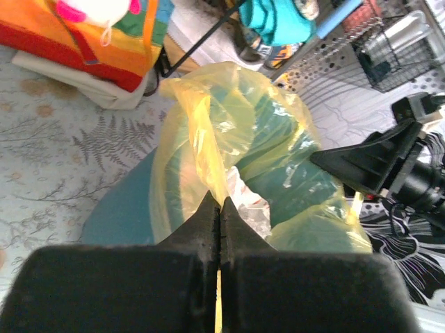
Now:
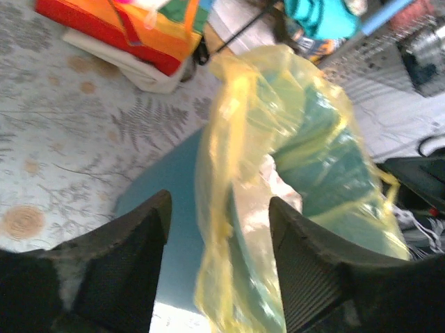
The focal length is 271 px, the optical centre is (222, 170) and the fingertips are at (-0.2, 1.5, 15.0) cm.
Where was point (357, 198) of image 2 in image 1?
[322, 200]
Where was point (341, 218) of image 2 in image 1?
[306, 221]
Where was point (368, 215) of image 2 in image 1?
[332, 216]
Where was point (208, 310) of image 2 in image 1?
out of view
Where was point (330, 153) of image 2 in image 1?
[292, 159]
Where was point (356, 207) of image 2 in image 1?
[320, 210]
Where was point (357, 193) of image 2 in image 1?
[321, 196]
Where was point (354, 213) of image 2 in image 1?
[318, 216]
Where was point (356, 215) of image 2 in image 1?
[320, 217]
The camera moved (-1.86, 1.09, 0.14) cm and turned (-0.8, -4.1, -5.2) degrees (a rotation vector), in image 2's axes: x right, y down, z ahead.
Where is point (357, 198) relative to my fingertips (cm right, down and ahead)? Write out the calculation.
Same point in image 1: (322, 200)
Lens distortion: small
With the camera's turn undone = (322, 200) rotated by (0.8, 4.1, 5.2) degrees = (341, 207)
Disparity in x = 341 − 357 = -16 px
Pixels from centre = 341 − 222 = 119 px
Depth = (focal length × move right − pixels from centre × move ahead) / disparity = (271 × (-1.86) − 119 × 0.14) / (-16) = (-504.06 − 16.66) / (-16) = -520.72 / (-16) = 32.5 cm
Right of the camera ≈ 16.4 cm
Down from the camera ≈ 3.3 cm
From the fingertips = (right, down, depth) − fingertips = (16.4, 3.3, 32.5) − (-0.2, 1.5, 15.0) = (16.6, 1.8, 17.5) cm
Between the fingers? no
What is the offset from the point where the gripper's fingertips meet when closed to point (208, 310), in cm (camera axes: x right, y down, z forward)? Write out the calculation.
Same point in image 1: out of view, so can't triangulate
Depth by eye ≈ 18.1 cm
Right of the camera = (x − centre x) × depth / focal length = (208 − 222) × 18.1 / 271 = -0.9 cm
Down from the camera = (y − centre y) × depth / focal length = (310 − 170) × 18.1 / 271 = 9.4 cm
From the fingertips = (right, down, depth) − fingertips = (-0.9, 9.4, 18.1) − (-0.2, 1.5, 15.0) = (-0.7, 7.9, 3.1) cm
Between the fingers? no
